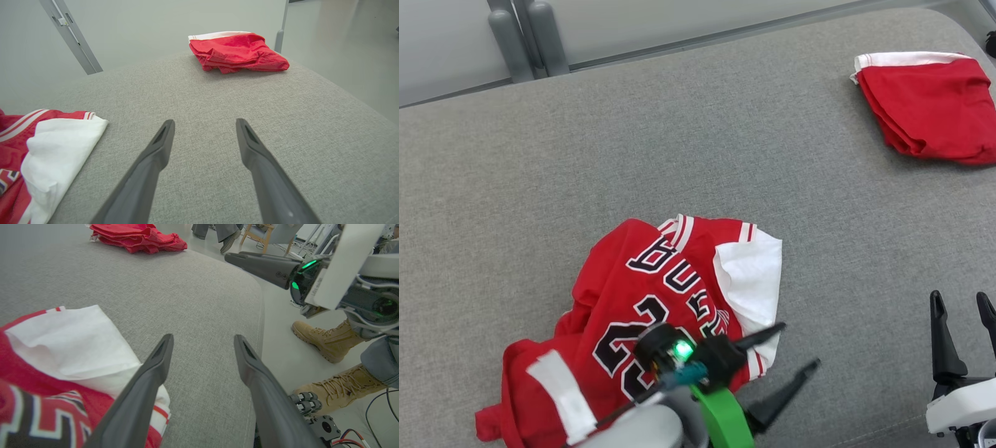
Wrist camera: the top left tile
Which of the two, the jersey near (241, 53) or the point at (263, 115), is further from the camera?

The jersey near (241, 53).

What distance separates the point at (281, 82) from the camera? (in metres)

Roughly 0.262 m.

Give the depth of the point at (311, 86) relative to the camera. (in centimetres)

Roughly 24.8 cm.

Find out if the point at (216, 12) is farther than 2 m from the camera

No.

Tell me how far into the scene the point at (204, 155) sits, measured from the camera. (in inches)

Roughly 6.9 in.

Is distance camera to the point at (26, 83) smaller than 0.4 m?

No.

